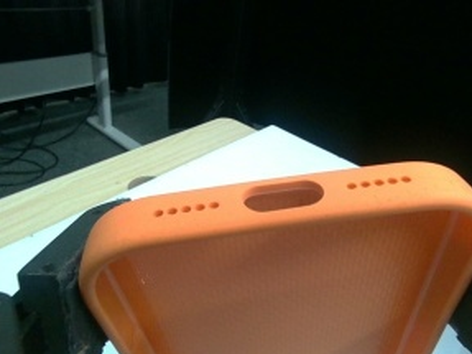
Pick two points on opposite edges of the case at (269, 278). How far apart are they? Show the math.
Real size ≈ 7.7 cm
Opposite edges: (79, 278), (471, 278)
Size in the image = 471 - 79 = 392 px
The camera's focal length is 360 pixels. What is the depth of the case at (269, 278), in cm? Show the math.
Depth = focal length * real size / size in the image = 360 * 7.7 / 392 = 7.1 cm
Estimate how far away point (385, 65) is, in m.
1.01
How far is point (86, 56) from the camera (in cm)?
158.3
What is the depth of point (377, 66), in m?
1.03
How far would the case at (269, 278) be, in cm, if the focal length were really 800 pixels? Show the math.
Depth = focal length * real size / size in the image = 800 * 7.7 / 392 = 15.7 cm
